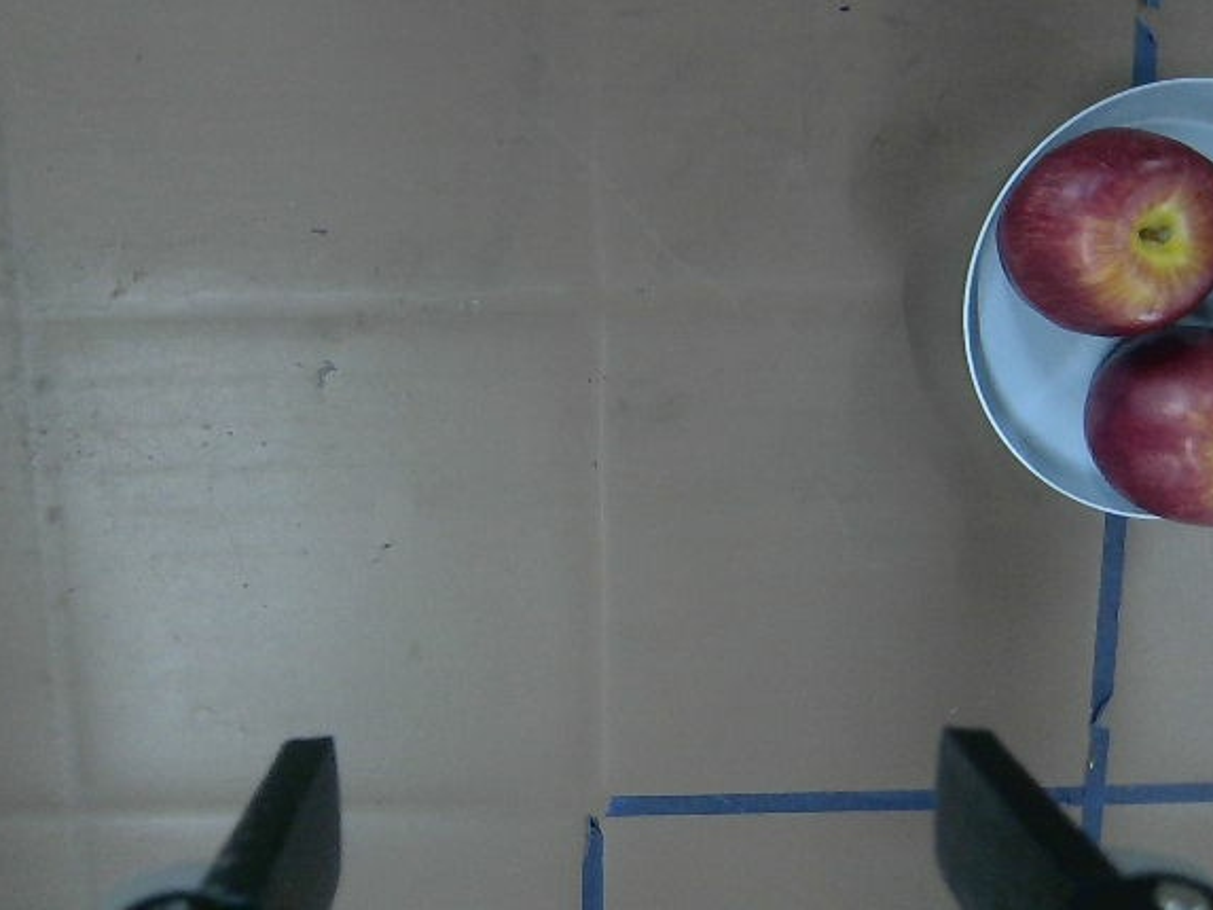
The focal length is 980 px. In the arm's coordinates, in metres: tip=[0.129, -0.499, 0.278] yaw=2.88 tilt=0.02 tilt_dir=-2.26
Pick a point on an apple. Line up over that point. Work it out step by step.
Apple: at (1116, 223)
Where the gripper would land: (585, 482)
Gap right in the picture: about 0.192 m
Gap up in the picture: about 0.103 m
Picture right, in the arm's axes = (cos(yaw), sin(yaw)) = (cos(2.88), sin(2.88)) = (-0.966, 0.259)
Picture up, in the arm's axes = (-sin(yaw), cos(yaw)) = (-0.259, -0.966)
Move = gap right * picture right + gap up * picture up = 0.192 * (-0.966, 0.259) + 0.103 * (-0.259, -0.966) = (-0.212, -0.050) m
Target = tip + move = (0.129, -0.499) + (-0.212, -0.050) = (-0.083, -0.549) m
Length of the move = sqrt((-0.212)^2 + (-0.050)^2) = 0.218 m
Lined up already (within 0.02 m)? 0.218 >= 0.02, so no
